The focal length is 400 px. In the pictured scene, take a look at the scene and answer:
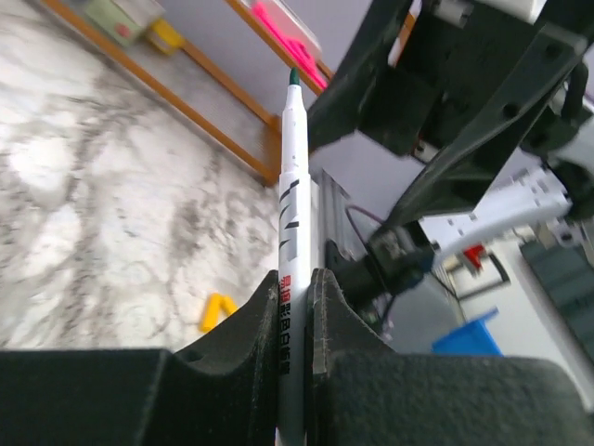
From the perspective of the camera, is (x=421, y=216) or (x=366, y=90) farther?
(x=366, y=90)

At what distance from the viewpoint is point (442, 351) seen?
0.704 m

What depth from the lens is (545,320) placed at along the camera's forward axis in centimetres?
227.1

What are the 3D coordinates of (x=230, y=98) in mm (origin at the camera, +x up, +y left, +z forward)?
(203, 107, 665)

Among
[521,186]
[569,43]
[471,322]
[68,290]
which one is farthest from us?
[471,322]

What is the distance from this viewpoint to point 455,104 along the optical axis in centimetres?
22.8

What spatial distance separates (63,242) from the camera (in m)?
0.302

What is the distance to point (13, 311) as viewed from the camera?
25.1cm

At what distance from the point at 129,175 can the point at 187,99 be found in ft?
0.682

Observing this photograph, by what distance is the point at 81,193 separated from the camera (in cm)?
34.1

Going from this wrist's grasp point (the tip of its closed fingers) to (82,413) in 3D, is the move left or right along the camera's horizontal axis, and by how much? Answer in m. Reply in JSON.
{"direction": "left", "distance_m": 0.017}

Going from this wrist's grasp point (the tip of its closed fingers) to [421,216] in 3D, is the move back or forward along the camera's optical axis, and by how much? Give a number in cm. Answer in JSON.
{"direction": "forward", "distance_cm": 5.7}

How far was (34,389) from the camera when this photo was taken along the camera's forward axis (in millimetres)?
32

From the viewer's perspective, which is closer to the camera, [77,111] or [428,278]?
[77,111]

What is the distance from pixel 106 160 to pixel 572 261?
2695mm

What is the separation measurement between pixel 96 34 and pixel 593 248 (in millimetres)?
871

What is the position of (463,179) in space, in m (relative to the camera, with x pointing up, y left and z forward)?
(0.024, -0.092, 0.216)

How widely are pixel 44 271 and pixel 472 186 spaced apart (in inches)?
11.09

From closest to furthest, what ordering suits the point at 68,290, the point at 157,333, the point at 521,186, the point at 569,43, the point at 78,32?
the point at 569,43 < the point at 68,290 < the point at 157,333 < the point at 78,32 < the point at 521,186

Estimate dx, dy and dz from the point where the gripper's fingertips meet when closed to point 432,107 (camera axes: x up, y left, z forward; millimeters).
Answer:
(88, -79, 84)

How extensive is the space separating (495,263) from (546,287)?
72.0 cm

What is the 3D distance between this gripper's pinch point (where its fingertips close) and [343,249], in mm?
540

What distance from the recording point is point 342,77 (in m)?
0.226

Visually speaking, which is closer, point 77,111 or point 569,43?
point 569,43

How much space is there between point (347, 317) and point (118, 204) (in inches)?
12.63

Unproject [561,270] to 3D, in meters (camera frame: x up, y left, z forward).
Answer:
(-0.291, -1.610, 2.345)

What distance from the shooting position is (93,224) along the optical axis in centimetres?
33.2
